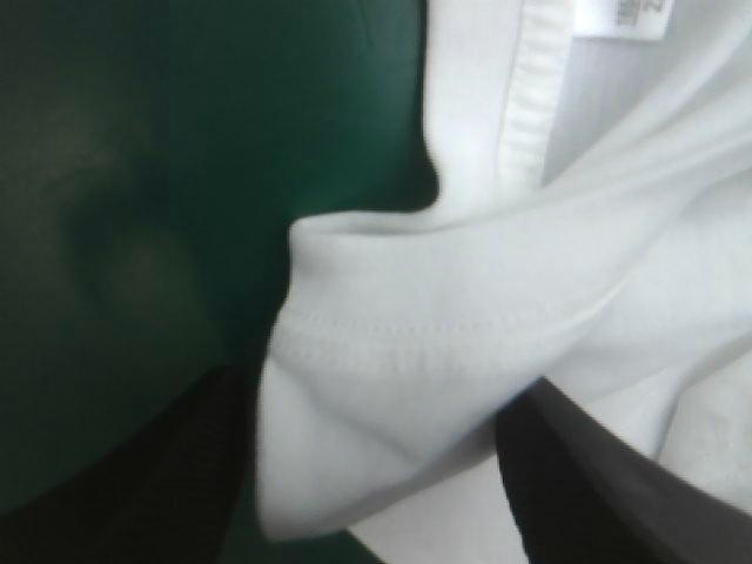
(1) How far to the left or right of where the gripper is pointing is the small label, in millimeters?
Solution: 37 to the right
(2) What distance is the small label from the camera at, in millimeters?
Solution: 98
